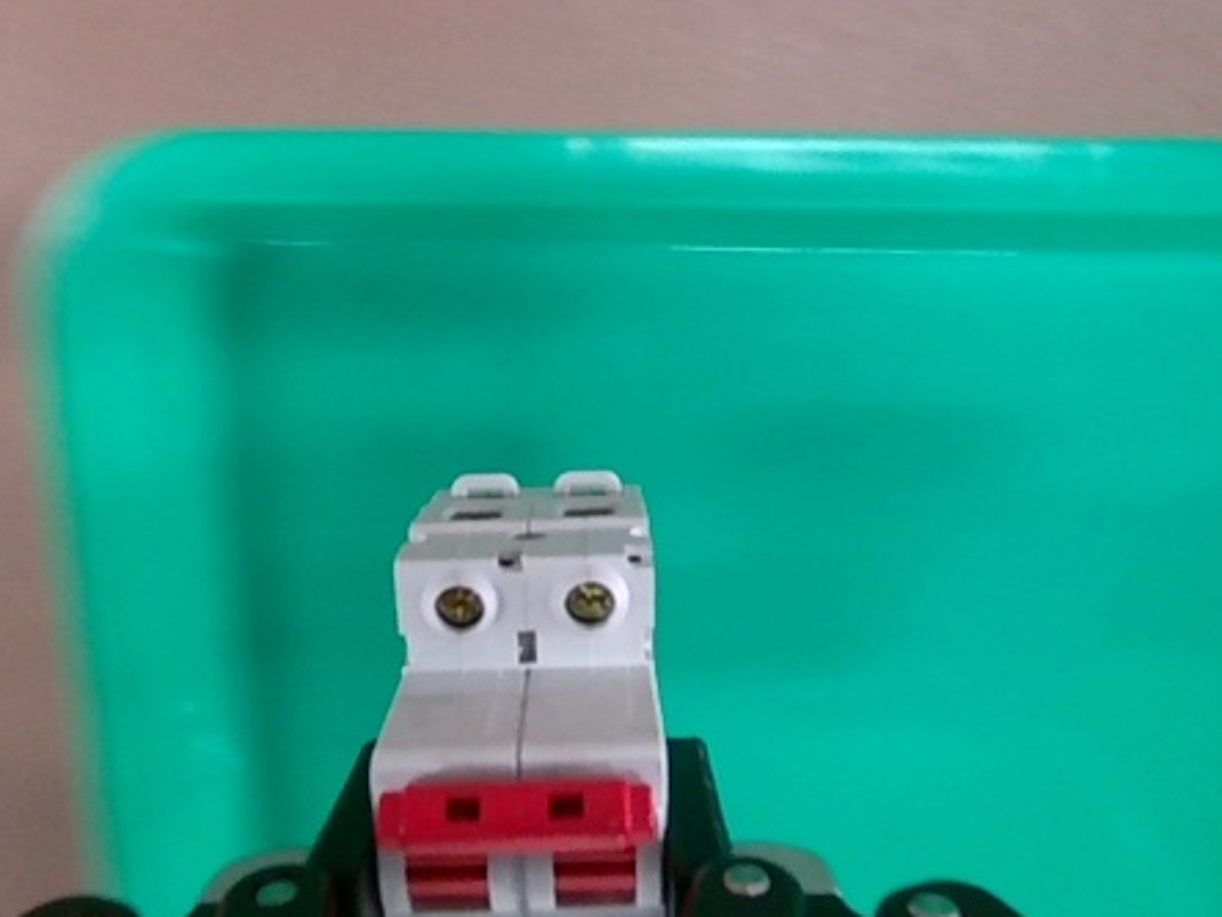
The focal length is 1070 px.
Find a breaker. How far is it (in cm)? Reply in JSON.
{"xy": [527, 802], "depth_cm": 12.8}
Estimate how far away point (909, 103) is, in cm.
22.6
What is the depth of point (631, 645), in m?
0.152
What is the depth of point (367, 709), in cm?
26.5
